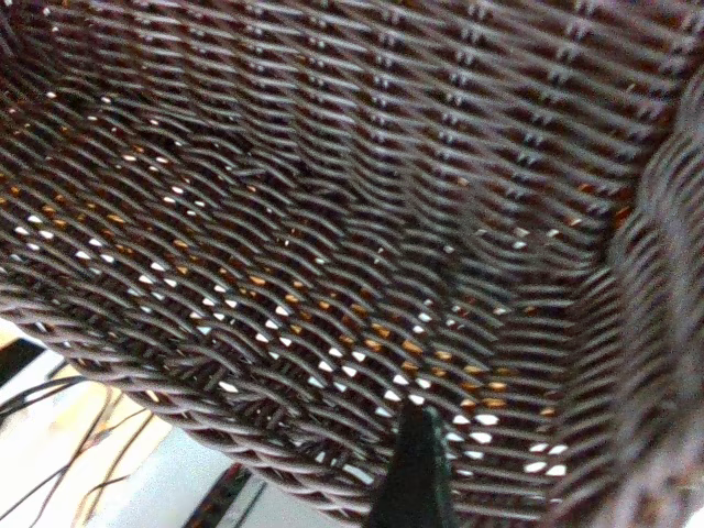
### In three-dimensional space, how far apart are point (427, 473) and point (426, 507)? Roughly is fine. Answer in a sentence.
As the crow flies, point (427, 473) to point (426, 507) is 0.01 meters.

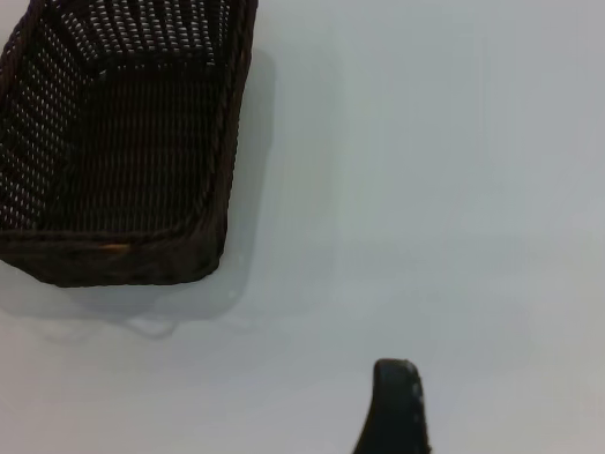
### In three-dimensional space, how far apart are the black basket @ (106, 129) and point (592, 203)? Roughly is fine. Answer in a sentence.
As the crow flies, the black basket @ (106, 129) to point (592, 203) is 0.41 meters.

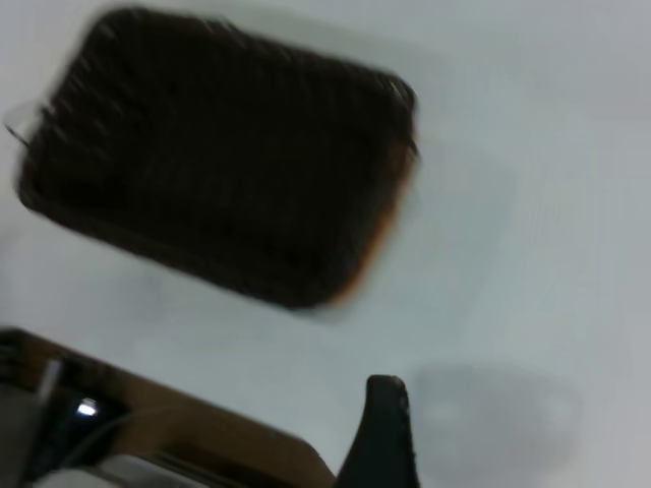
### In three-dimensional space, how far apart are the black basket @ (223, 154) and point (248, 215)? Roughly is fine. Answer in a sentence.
As the crow flies, the black basket @ (223, 154) to point (248, 215) is 0.07 meters.

